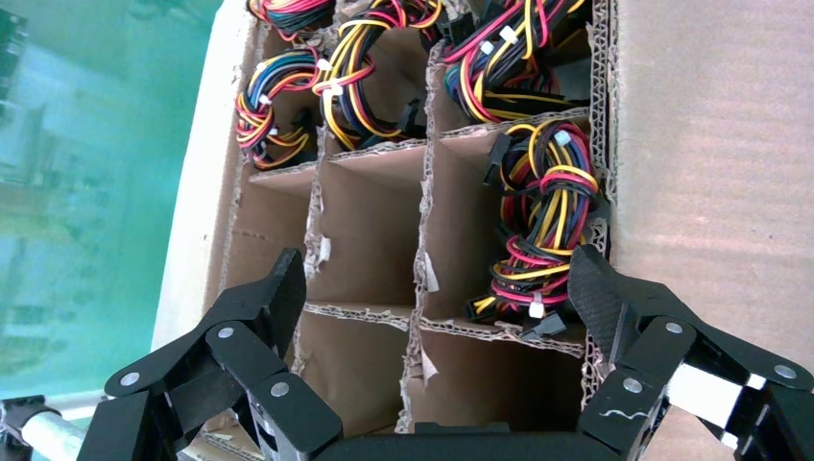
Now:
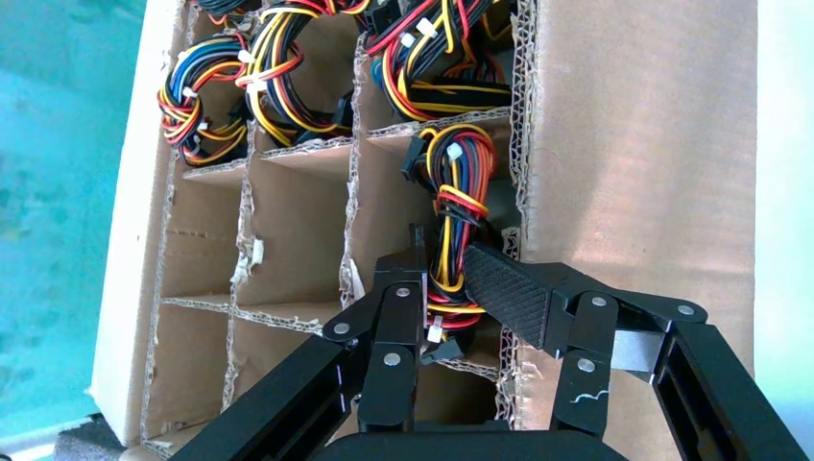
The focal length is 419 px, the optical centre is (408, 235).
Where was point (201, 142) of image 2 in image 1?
[266, 148]
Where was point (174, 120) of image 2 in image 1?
[248, 125]
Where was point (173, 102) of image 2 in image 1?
[249, 108]
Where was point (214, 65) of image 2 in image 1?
[288, 76]
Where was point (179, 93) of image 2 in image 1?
[256, 100]
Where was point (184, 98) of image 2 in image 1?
[260, 105]
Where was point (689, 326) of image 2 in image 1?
on the gripper
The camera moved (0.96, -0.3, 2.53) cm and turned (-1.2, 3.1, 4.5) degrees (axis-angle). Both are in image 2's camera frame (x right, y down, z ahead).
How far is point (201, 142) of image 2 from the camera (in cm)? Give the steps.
Same point in image 1: (266, 148)
Lens distortion: small
Without the rotation = (266, 148) rotated by (1.2, -3.1, -4.5) degrees = (233, 150)
Parallax in x = 233 − 201 = 32 px
Pixels from centre = 233 − 408 = -175 px
Depth = (focal length × move right − pixels from centre × move ahead) ÷ parallax = (419 × 0.96 − (-175) × 2.53) ÷ 32 = (402.24 − (-442.75)) ÷ 32 = 844.99 ÷ 32 = 26.4 cm
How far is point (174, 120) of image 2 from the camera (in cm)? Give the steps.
Same point in image 1: (248, 125)
Lens distortion: small
Without the rotation = (248, 125) rotated by (1.2, -3.1, -4.5) degrees = (212, 127)
Parallax in x = 212 − 174 = 38 px
Pixels from centre = 212 − 408 = -196 px
Depth = (focal length × move right − pixels from centre × move ahead) ÷ parallax = (419 × 0.96 − (-196) × 2.53) ÷ 38 = (402.24 − (-495.88)) ÷ 38 = 898.12 ÷ 38 = 23.6 cm
